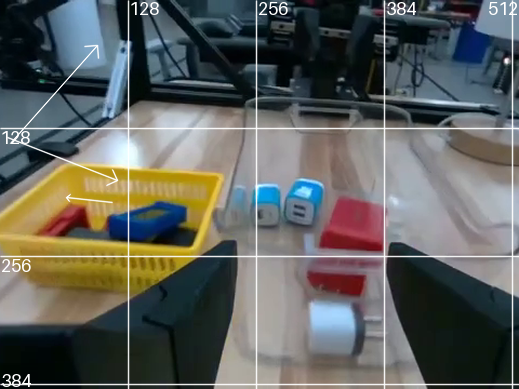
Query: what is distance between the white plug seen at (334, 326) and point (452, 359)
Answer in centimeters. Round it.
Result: About 15 centimeters
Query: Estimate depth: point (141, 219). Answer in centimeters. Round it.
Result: About 29 centimeters
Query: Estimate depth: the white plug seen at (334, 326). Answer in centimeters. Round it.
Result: About 21 centimeters
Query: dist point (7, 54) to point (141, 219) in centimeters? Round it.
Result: About 66 centimeters
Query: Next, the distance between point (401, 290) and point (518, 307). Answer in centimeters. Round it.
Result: About 3 centimeters
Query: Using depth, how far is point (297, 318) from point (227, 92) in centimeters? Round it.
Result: About 56 centimeters
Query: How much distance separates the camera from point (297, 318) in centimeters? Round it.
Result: About 26 centimeters
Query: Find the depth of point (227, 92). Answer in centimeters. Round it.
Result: About 72 centimeters
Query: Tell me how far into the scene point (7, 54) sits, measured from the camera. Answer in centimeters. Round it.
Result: About 72 centimeters
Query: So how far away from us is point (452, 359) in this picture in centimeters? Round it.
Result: About 7 centimeters
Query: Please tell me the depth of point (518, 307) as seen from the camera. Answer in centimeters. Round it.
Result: About 6 centimeters
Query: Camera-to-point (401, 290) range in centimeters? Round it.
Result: About 9 centimeters
